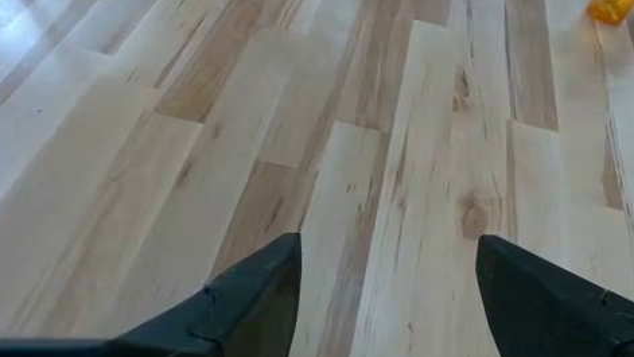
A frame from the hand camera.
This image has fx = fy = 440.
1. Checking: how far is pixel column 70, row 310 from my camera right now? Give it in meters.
0.252 meters
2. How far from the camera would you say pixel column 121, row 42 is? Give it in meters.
0.365 meters
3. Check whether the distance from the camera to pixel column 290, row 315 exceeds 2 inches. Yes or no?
yes
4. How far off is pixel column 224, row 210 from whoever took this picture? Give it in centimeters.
28.7 centimeters
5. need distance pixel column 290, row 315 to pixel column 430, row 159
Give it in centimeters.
24.4 centimeters
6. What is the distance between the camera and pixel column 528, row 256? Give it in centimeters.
8.7 centimeters
